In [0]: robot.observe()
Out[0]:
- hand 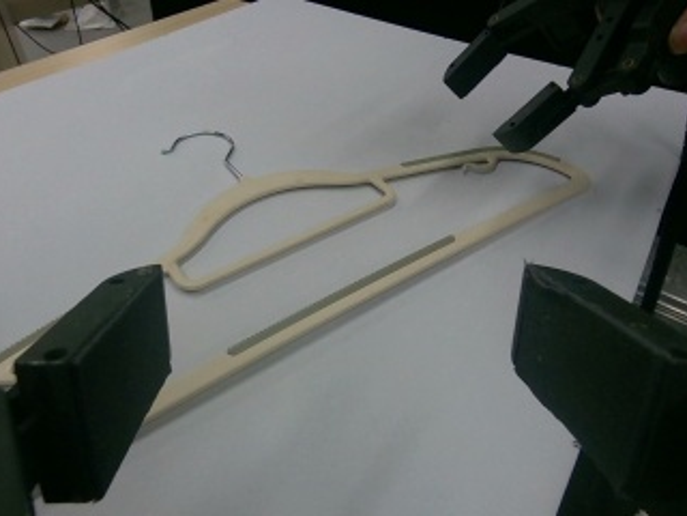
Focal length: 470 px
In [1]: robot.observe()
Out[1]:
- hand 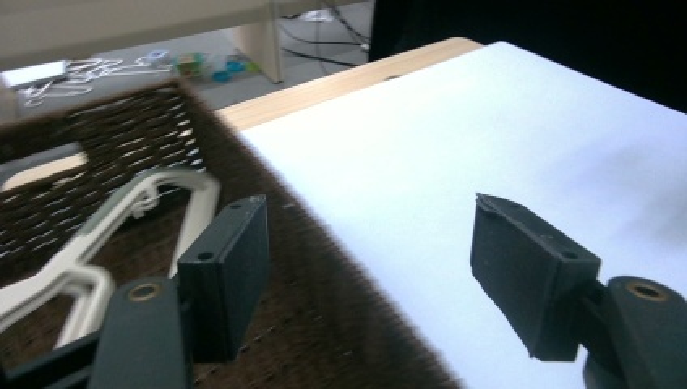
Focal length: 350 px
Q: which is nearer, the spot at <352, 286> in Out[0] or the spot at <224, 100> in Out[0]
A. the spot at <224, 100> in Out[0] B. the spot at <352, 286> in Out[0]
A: B
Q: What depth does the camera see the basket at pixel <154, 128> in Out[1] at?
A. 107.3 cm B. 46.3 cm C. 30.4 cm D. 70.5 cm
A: C
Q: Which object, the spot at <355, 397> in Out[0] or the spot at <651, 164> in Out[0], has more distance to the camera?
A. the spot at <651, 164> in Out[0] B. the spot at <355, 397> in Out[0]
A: A
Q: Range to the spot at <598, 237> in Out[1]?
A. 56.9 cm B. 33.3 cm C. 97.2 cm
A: B
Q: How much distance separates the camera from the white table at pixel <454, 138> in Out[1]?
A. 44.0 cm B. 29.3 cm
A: A
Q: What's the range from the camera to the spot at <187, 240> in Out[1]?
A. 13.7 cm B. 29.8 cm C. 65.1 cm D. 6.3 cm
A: B
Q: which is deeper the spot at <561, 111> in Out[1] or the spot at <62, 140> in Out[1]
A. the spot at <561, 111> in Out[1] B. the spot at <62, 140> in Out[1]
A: A
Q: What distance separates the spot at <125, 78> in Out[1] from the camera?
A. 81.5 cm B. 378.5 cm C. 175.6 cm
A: C
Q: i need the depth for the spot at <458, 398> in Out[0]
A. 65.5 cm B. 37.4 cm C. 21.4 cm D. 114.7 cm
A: C
